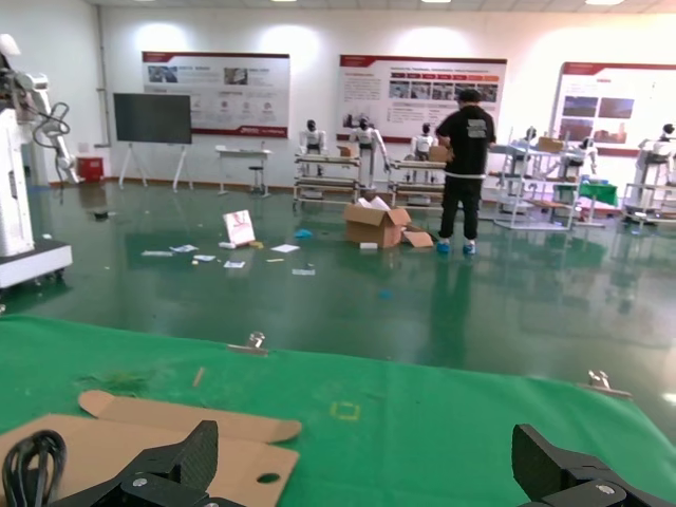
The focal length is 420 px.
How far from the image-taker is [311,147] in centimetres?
714.3

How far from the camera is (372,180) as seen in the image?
7127mm

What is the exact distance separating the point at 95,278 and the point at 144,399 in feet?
10.36

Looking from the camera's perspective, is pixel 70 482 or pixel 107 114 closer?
pixel 70 482

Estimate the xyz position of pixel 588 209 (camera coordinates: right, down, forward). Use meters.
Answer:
(4.102, -0.769, 6.774)

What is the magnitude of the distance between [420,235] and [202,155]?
4565 mm

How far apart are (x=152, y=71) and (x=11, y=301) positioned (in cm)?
586.1

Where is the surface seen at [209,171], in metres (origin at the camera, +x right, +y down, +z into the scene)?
(-2.371, -1.537, 7.503)

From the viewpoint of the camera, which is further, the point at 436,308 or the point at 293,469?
the point at 436,308

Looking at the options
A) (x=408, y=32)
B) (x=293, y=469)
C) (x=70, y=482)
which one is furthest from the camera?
(x=408, y=32)

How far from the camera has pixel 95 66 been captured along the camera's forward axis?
724.9 centimetres

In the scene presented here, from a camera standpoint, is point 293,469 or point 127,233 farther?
point 127,233

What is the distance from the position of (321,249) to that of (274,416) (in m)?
4.02

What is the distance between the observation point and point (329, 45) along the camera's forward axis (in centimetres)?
703.1

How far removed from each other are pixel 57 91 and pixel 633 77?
9.32 m

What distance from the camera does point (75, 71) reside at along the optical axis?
699.0 cm

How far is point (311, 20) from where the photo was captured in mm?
6965

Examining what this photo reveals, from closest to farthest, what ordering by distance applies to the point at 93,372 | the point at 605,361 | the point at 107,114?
the point at 93,372 → the point at 605,361 → the point at 107,114

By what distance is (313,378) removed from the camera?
666 mm

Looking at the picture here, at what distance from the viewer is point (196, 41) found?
7117 millimetres

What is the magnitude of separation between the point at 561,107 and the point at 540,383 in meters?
7.41

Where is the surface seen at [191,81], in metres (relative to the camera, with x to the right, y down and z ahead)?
(-2.613, -3.069, 7.232)

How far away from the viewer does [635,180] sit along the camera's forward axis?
6522 mm
